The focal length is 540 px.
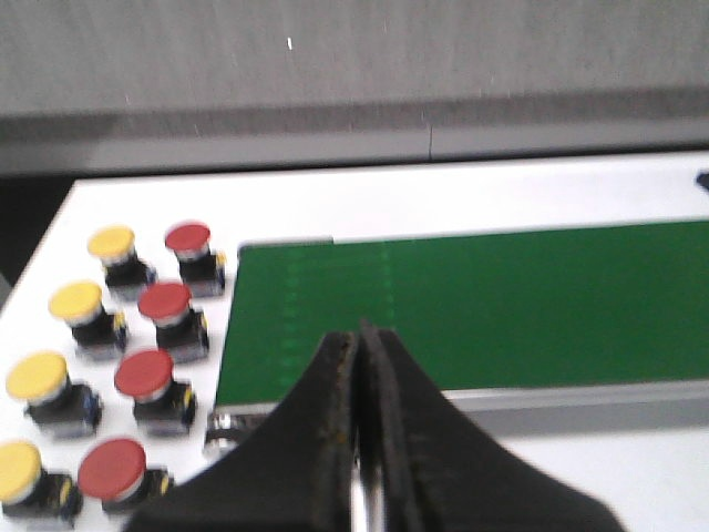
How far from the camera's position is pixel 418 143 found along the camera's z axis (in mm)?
612

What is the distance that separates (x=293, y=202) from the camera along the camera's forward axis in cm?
59.1

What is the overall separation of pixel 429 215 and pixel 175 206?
0.902 feet

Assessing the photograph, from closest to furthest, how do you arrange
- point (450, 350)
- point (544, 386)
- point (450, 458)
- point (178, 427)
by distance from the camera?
point (450, 458) < point (544, 386) < point (450, 350) < point (178, 427)

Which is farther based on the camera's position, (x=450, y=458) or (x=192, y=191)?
(x=192, y=191)

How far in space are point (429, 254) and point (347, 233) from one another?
136mm

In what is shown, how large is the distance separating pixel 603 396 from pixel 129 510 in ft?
1.011

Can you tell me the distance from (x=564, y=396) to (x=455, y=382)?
0.225ft

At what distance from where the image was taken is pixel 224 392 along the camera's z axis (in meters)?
0.357

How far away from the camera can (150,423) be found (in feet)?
1.290

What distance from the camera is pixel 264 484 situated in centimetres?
6.1

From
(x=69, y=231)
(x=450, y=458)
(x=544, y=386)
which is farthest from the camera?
(x=69, y=231)

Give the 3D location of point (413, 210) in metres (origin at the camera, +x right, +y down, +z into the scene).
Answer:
(0.062, -0.033, 0.574)

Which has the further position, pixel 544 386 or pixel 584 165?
pixel 584 165

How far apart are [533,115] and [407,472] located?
56.8 cm

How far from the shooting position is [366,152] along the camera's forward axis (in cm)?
62.1

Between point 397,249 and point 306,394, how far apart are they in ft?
1.164

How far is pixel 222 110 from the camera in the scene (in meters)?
0.571

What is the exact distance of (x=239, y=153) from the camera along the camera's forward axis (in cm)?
62.0

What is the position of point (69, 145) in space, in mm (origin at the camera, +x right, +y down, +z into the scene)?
(-318, -106, 608)

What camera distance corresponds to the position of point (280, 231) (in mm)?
559

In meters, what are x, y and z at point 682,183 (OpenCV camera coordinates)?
(0.347, -0.061, 0.581)
